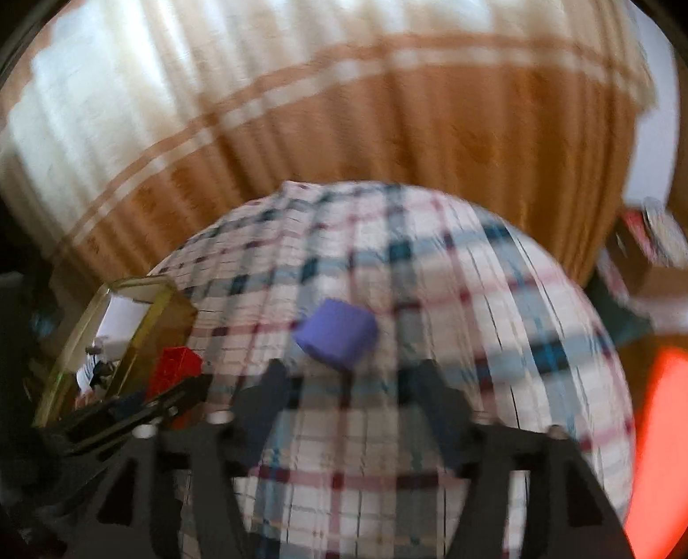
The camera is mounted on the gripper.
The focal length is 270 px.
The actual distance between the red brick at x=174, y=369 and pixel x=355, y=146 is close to 16.6 in.
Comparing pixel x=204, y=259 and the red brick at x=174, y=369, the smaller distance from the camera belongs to the red brick at x=174, y=369.
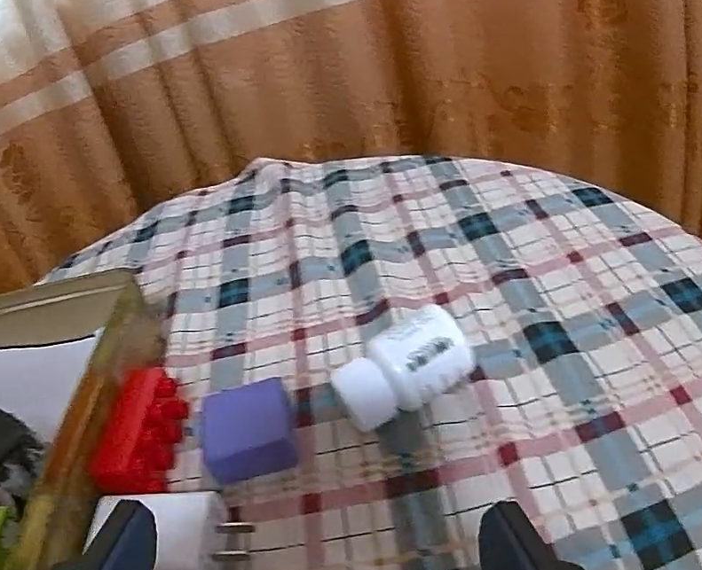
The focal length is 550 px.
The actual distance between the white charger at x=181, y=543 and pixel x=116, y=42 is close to 21.6 in.
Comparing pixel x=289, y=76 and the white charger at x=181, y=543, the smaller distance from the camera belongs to the white charger at x=181, y=543.
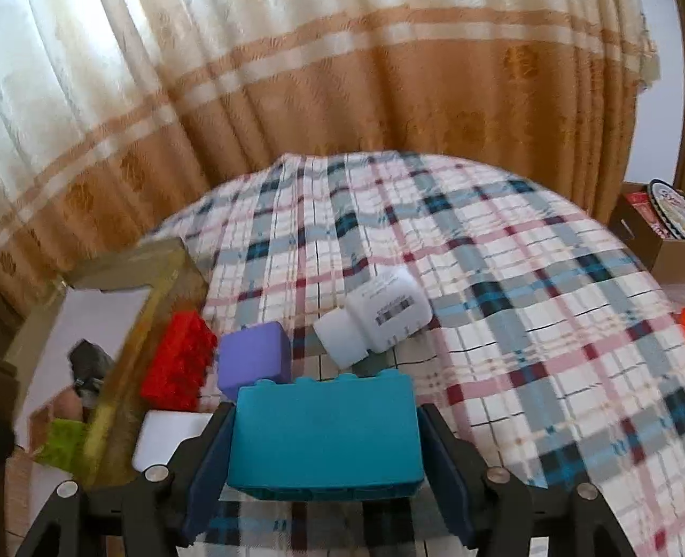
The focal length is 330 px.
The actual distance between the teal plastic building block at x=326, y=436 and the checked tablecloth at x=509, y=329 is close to 4.8 in.
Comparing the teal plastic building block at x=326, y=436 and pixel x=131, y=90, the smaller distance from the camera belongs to the teal plastic building block at x=326, y=436.
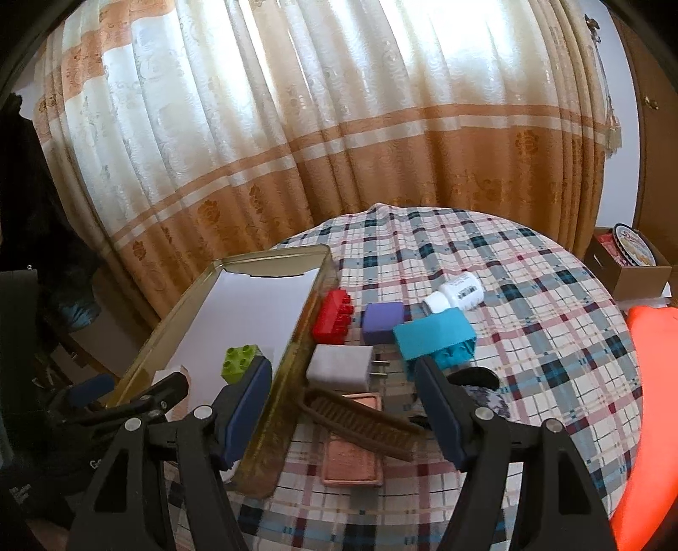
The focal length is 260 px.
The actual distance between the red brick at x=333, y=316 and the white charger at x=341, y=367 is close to 2.2 in.
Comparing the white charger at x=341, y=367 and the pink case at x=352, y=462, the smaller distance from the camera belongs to the pink case.
